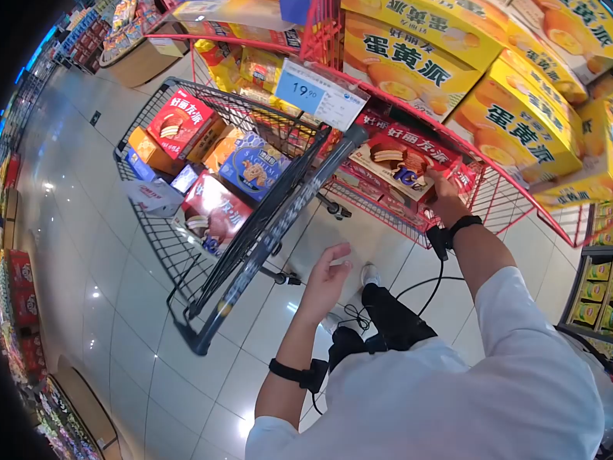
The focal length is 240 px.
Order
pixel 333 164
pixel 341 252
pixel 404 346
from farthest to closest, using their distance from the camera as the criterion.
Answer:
1. pixel 404 346
2. pixel 341 252
3. pixel 333 164

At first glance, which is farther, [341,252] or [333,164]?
[341,252]

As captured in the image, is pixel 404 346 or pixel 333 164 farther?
pixel 404 346

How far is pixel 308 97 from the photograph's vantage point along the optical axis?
348 mm

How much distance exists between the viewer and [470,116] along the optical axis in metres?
0.314

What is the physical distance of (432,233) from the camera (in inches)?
16.76

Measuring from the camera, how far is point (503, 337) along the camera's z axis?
0.179m

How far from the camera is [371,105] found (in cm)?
77.3

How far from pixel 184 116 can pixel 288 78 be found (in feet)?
1.946

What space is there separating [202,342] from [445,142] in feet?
2.449

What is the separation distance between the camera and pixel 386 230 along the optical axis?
1229 millimetres

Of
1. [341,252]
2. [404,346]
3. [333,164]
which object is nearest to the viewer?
[333,164]

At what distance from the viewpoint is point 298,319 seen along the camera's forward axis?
37.6 cm

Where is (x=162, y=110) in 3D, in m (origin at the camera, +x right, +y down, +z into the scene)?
(-0.583, -0.464, 0.721)

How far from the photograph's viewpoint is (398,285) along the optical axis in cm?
120.1

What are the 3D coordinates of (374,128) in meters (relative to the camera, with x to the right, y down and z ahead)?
(0.229, -0.358, 0.755)

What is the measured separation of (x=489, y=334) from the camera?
20.8cm

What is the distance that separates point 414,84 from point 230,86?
788mm

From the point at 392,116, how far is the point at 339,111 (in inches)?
20.67

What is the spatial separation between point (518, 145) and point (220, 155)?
915 mm

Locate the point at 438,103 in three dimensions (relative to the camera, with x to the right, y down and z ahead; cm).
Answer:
(23.1, -23.7, 33.9)

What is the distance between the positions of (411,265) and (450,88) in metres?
1.058
